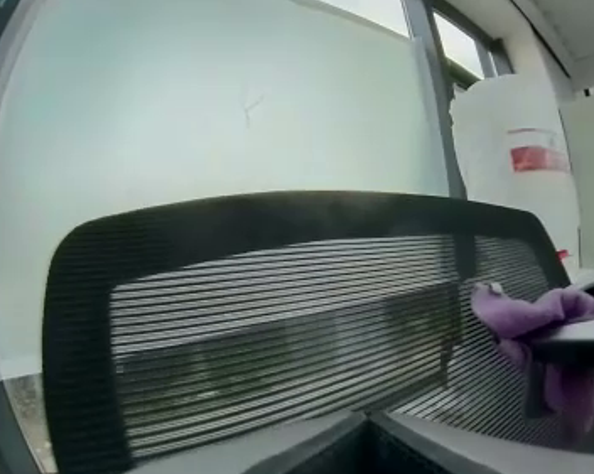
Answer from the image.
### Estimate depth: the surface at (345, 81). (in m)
0.928 m

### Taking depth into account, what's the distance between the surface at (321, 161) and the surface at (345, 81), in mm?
367 mm

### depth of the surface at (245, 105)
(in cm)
79.3 cm

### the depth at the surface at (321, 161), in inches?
33.7 in

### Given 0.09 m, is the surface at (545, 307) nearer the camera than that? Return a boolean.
false

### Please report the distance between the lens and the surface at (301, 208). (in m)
0.193 m

